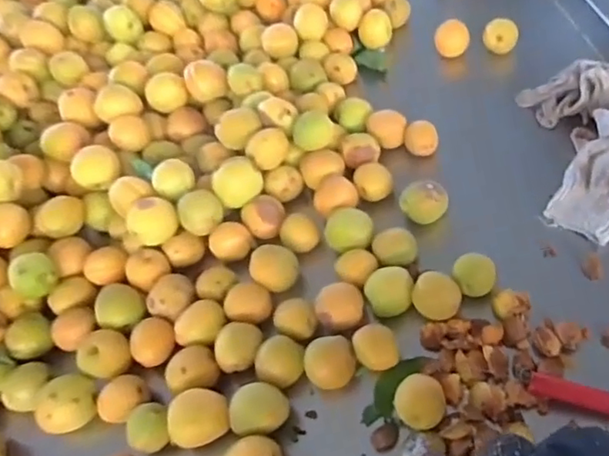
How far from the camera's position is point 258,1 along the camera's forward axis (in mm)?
823

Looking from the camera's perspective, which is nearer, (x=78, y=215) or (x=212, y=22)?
(x=78, y=215)

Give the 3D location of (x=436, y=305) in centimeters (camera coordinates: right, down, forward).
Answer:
(12.1, 7.0, 50.2)

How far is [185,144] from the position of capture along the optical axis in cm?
67.7

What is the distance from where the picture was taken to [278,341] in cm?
51.0

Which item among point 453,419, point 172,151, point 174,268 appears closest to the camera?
point 453,419

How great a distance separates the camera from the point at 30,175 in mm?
672

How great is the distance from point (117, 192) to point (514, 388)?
0.42 meters

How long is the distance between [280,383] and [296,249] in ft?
0.45

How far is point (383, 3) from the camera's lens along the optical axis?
2.476 ft

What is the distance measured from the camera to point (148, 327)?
54.7 cm

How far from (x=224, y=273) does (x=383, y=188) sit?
181mm

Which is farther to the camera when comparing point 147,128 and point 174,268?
point 147,128

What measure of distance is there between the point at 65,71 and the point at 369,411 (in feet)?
1.90

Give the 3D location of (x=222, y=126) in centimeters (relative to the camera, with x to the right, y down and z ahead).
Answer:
(-8.2, -10.8, 62.8)

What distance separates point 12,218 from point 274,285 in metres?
0.27

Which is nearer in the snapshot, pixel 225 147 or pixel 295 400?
pixel 295 400

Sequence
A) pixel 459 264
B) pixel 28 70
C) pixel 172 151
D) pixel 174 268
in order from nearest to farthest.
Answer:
1. pixel 459 264
2. pixel 174 268
3. pixel 172 151
4. pixel 28 70

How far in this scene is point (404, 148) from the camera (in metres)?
0.64

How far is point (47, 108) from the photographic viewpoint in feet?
2.58

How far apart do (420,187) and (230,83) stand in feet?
0.88

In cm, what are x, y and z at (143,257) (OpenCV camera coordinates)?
(-14.9, 2.8, 59.0)

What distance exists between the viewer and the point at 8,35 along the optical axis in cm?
83.1
